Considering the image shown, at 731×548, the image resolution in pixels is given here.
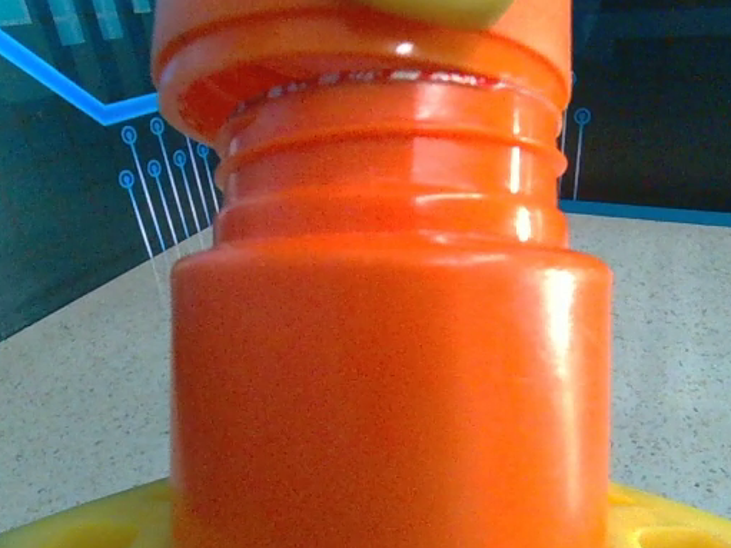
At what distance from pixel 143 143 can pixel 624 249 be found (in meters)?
0.482

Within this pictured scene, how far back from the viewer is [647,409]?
31.9 centimetres

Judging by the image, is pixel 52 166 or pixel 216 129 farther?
pixel 52 166

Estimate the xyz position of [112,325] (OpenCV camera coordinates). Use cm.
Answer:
(-21.3, 4.4, 47.2)

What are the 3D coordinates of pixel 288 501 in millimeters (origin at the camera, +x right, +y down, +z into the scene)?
(-6, 19, 46)

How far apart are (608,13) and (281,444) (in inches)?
24.99

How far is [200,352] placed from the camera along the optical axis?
1.97 inches

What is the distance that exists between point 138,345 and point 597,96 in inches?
20.45

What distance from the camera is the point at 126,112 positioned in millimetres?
553

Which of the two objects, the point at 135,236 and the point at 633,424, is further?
the point at 135,236

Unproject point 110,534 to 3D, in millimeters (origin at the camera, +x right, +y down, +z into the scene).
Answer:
(-31, 32, 67)

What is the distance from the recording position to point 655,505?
6.9 centimetres

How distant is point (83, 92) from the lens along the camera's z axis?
51.1 centimetres

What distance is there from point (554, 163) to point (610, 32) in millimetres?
602

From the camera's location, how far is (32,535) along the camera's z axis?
0.065 m

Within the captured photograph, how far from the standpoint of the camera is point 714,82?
542mm

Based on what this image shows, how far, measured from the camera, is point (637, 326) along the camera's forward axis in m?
0.396

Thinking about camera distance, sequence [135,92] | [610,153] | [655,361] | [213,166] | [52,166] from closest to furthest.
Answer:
[655,361] < [52,166] < [135,92] < [610,153] < [213,166]

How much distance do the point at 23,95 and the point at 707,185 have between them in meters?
0.656

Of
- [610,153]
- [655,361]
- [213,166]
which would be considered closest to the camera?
[655,361]

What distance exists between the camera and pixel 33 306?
0.489 metres

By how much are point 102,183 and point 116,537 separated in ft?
1.744

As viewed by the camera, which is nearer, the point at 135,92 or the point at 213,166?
the point at 135,92
